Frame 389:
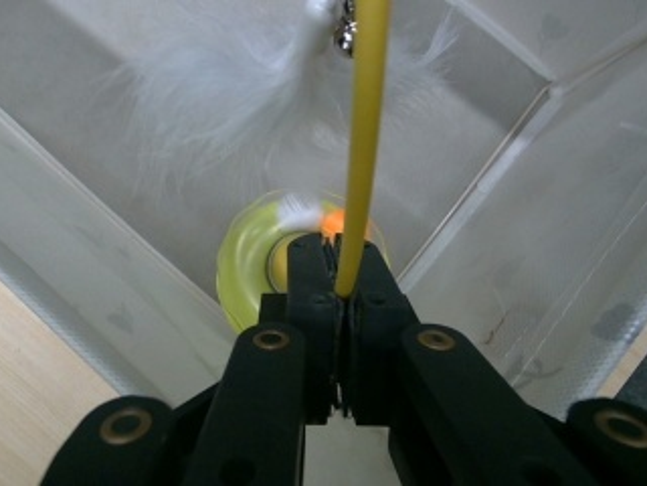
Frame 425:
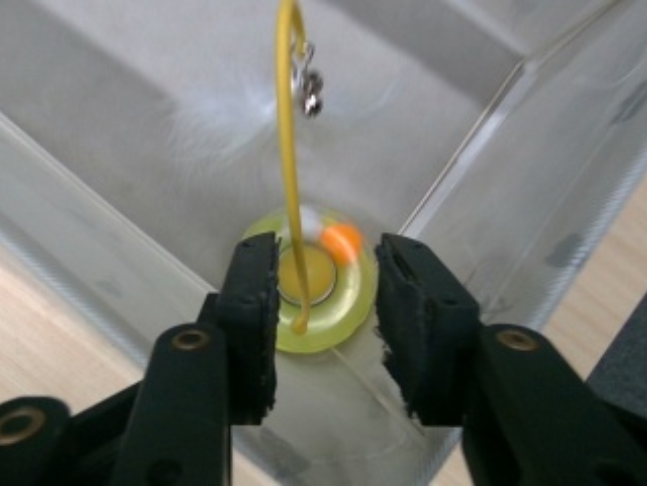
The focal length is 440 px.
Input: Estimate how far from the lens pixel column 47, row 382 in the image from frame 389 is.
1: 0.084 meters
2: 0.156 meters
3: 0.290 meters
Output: 3
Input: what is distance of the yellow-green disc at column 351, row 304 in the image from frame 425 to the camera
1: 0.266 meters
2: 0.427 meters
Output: 1
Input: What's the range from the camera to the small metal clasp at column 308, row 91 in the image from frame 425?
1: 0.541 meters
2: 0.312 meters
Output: 2
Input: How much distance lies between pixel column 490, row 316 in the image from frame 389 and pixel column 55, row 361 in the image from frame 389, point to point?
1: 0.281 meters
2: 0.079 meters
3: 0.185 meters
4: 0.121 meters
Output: 1
